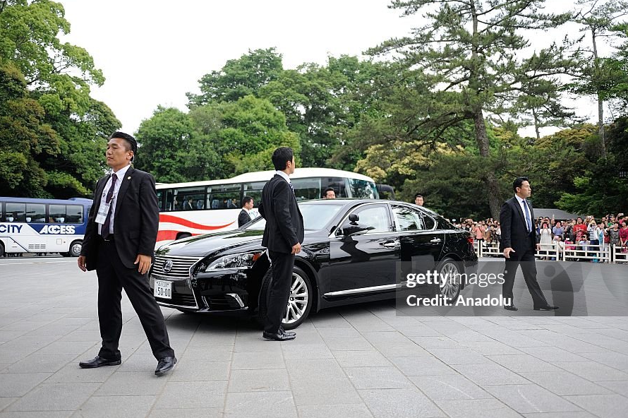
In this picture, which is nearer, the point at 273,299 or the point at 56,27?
the point at 273,299

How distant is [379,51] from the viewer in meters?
28.4

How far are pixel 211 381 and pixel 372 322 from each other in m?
3.09

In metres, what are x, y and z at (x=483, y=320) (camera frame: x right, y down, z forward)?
(2.18, 1.42, 7.26)

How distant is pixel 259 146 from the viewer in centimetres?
4575

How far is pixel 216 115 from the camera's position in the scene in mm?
49548

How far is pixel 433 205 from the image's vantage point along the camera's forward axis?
41.7 m

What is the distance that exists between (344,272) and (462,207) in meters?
36.6

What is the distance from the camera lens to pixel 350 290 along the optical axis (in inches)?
281

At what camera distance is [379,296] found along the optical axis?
7575 mm

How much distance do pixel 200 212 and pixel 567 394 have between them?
852 inches

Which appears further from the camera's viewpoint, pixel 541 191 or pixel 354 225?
pixel 541 191

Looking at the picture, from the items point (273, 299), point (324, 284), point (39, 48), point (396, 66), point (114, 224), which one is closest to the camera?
point (114, 224)

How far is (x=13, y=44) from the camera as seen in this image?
33.7 m

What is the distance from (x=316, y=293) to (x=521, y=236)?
312cm

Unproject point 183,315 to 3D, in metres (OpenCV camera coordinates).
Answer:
(-1.71, 1.40, 7.49)

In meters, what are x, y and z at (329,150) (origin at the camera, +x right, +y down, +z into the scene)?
(1.42, -5.19, 50.76)

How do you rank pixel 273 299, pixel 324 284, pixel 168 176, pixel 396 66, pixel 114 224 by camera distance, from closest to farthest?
pixel 114 224 → pixel 273 299 → pixel 324 284 → pixel 396 66 → pixel 168 176

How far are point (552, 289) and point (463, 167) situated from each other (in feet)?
63.1

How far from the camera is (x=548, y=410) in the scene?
145 inches

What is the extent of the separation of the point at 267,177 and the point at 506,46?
13.2 m

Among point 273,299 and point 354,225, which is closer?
point 273,299

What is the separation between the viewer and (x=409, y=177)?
4539cm
